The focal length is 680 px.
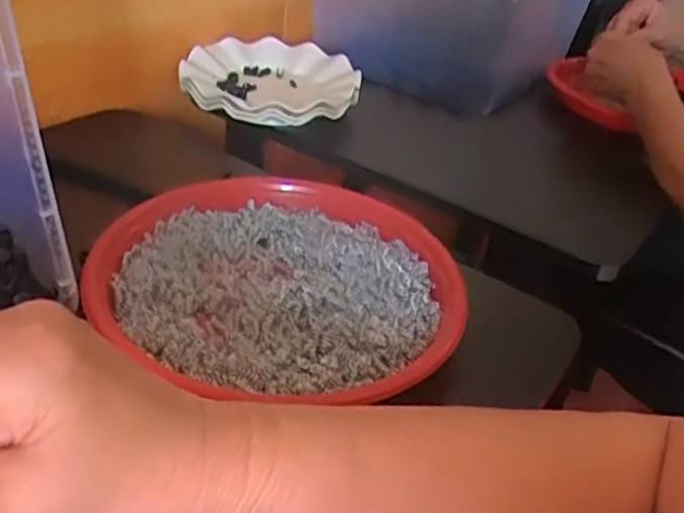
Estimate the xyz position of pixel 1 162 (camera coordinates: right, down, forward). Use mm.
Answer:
(-191, -53, 382)

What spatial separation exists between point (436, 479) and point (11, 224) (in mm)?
291

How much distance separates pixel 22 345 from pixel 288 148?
19.99 inches

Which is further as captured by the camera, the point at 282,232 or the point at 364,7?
the point at 364,7

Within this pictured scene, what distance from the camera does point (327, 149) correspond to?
670mm

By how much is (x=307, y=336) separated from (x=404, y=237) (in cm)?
13.2

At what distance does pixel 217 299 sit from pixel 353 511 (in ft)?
0.68

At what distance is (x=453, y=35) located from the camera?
2.351 ft

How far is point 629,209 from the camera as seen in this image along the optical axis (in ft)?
2.47

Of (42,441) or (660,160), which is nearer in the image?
(42,441)

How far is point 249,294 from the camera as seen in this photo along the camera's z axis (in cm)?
43.8

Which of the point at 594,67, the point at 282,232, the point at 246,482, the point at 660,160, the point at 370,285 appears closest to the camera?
the point at 246,482

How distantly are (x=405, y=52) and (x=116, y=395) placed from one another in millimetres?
659

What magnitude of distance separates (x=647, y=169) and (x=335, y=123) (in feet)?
1.00

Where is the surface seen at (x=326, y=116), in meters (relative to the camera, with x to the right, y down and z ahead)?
(-0.015, -0.136, 0.661)

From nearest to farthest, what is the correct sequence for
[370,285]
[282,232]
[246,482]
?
[246,482] < [370,285] < [282,232]

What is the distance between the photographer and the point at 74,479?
0.671 ft

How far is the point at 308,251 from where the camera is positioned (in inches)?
18.80

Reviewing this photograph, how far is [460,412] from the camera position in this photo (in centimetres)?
31.3

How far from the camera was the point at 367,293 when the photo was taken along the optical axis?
44.6 cm

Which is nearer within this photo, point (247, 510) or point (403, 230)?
point (247, 510)

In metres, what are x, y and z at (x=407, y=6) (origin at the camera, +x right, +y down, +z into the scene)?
(0.073, -0.277, 0.755)

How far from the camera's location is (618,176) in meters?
0.69
